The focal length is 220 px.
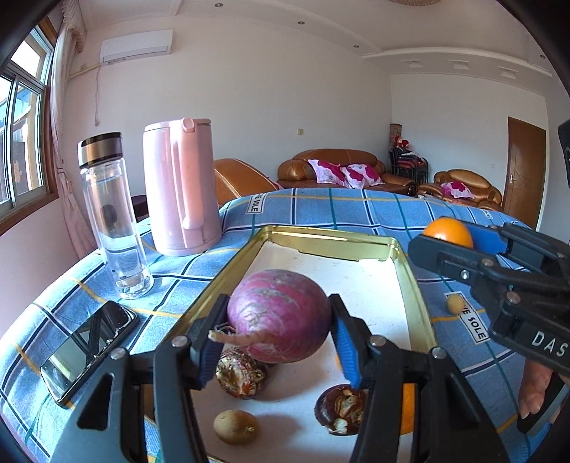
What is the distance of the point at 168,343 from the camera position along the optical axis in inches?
2.81

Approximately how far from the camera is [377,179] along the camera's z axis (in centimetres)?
284.1

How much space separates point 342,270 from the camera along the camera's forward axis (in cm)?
28.9

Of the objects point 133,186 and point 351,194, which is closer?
point 351,194

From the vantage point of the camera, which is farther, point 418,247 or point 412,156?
point 412,156

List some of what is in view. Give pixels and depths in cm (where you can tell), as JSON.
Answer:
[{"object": "small pale fruit", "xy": [456, 303], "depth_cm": 18.9}, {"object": "dark phone", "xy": [87, 347]}, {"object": "purple round root vegetable", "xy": [279, 315], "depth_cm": 8.7}, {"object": "pink kettle", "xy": [179, 188]}, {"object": "gold metal tray", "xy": [413, 281], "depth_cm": 19.0}, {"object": "clear bottle", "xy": [112, 217]}]

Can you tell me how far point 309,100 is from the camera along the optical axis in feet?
8.527

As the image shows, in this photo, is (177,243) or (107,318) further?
(177,243)

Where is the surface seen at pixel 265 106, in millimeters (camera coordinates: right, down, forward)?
(-169, -1707, 2330)

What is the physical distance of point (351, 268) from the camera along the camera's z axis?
0.293 metres

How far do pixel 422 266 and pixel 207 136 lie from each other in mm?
354

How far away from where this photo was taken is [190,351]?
0.072m

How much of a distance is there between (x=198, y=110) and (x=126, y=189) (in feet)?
7.596

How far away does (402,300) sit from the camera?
0.221m

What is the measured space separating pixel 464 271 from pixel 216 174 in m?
1.416

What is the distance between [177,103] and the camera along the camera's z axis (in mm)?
1787

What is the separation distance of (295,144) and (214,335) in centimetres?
303.4

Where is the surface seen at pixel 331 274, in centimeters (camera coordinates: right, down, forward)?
(7.0, 4.1, 28.1)
